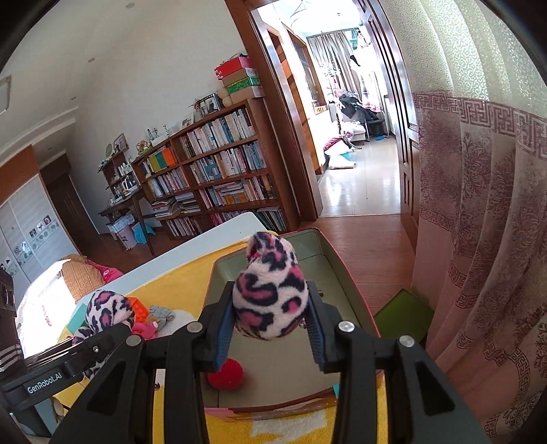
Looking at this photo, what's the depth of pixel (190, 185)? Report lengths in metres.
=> 1.77
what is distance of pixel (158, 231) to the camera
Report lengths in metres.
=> 2.81
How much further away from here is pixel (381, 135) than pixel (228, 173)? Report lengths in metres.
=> 2.02
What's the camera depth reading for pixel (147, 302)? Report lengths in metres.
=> 0.39
